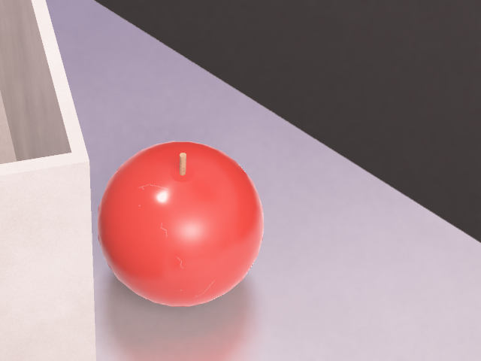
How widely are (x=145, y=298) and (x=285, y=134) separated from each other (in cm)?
10.9

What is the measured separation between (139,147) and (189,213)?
4.07 inches

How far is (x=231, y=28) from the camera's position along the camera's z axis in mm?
1223

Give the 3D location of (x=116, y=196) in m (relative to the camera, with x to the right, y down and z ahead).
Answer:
(-0.047, 0.006, 0.600)

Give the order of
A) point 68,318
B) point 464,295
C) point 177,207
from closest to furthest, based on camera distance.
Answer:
point 68,318 < point 177,207 < point 464,295

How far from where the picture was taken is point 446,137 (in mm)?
1130

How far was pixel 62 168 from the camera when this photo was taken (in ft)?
1.481

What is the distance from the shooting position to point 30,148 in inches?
23.33

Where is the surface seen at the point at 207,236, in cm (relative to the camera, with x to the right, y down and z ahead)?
(-1.3, 2.1, 58.9)

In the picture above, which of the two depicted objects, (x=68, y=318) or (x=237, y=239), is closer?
(x=68, y=318)

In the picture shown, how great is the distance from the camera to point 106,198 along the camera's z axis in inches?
23.89

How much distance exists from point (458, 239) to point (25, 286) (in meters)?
0.234

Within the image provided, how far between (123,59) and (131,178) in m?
0.132

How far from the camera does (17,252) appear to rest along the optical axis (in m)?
0.475

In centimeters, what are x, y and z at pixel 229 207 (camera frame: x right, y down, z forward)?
(-0.4, 1.0, 59.4)

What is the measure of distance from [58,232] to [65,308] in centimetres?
3.9

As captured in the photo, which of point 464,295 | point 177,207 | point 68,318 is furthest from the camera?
point 464,295

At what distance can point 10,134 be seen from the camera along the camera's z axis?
682 millimetres

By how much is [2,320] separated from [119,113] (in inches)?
8.42

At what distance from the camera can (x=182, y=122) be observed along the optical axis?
69.6 cm

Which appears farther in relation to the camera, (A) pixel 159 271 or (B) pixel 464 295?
(B) pixel 464 295

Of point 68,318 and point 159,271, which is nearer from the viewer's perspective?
point 68,318

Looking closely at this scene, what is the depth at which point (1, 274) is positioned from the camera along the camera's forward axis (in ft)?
1.576
